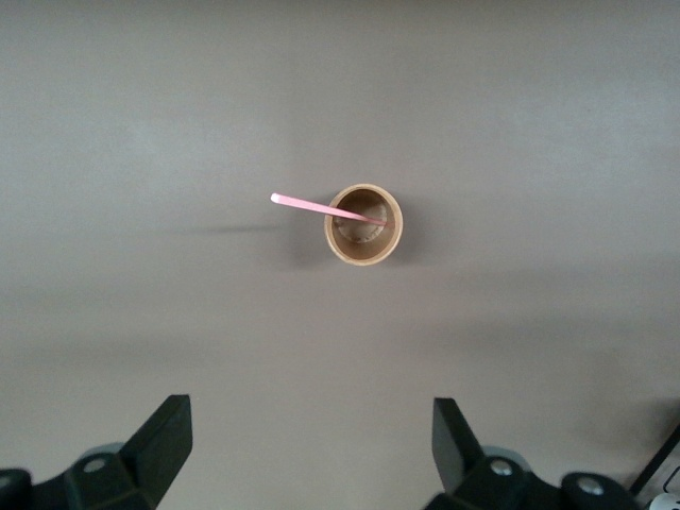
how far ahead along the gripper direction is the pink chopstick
272mm
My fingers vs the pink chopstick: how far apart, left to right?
14mm right
